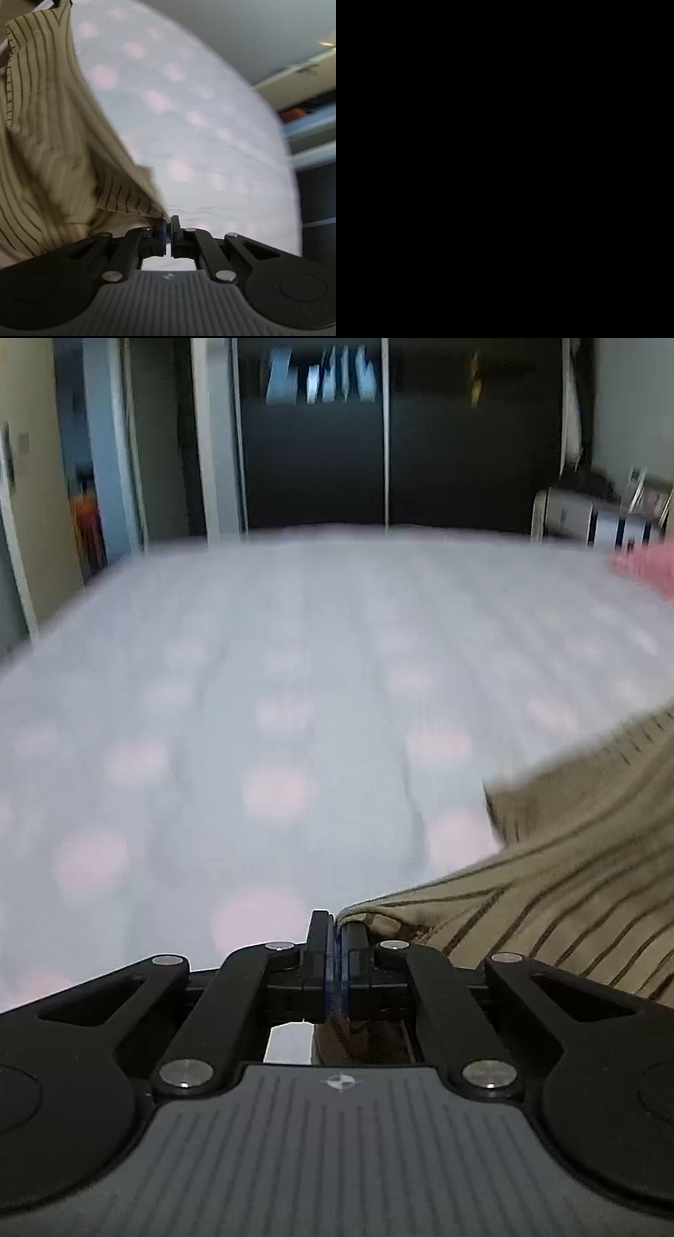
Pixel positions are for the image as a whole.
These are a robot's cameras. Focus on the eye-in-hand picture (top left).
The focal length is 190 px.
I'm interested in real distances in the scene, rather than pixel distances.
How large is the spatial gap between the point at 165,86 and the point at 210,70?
314 millimetres

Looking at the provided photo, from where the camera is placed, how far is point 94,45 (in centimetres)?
37.1

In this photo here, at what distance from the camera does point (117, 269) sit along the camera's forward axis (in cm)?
5.9

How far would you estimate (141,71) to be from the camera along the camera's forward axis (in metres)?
0.448

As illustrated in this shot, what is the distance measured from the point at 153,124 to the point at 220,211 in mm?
285

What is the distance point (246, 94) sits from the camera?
86.9 cm

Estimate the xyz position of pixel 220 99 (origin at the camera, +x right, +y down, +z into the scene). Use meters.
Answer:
(0.193, -0.254, 0.662)

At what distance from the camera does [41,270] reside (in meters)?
0.050

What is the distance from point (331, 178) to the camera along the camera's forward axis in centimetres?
165.5

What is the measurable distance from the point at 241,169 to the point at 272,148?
16.29 inches

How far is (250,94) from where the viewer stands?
35.87 inches

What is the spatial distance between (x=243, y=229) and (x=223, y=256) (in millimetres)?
552

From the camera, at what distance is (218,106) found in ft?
2.093

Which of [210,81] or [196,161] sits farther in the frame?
[210,81]

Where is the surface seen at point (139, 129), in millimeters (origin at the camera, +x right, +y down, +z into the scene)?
(-60, -80, 399)

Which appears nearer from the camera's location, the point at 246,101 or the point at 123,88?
the point at 123,88

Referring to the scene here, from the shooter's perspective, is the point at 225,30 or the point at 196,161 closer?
the point at 196,161
